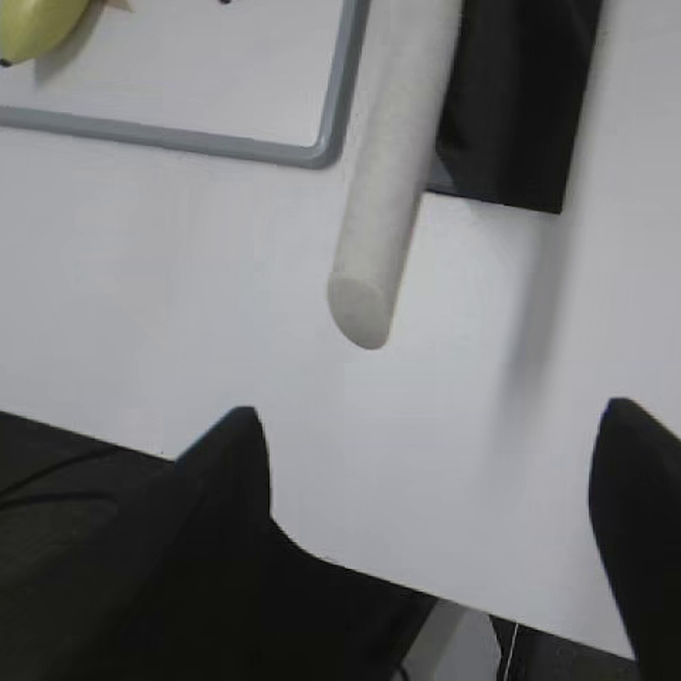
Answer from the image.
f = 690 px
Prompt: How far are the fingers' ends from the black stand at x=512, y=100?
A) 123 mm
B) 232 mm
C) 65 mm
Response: B) 232 mm

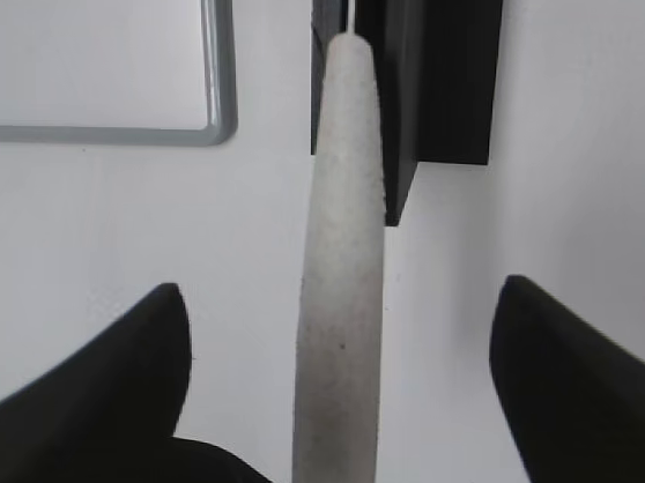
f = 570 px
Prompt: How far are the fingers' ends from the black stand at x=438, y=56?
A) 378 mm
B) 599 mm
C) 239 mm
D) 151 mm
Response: D) 151 mm

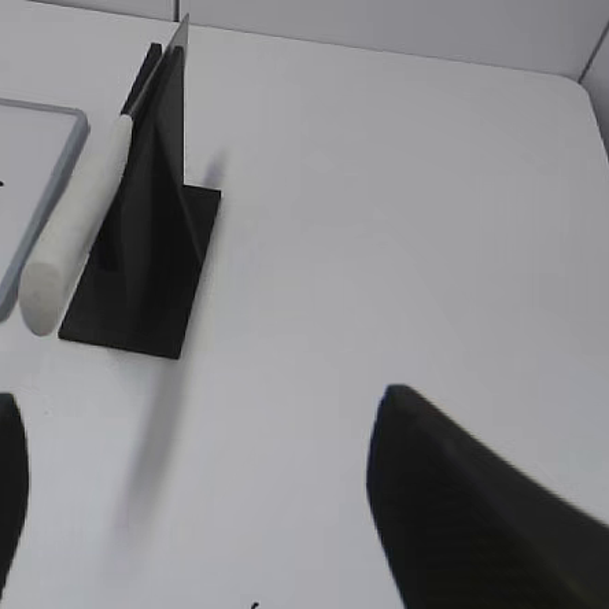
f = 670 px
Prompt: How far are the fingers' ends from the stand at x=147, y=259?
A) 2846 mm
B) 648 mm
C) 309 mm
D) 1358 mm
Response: C) 309 mm

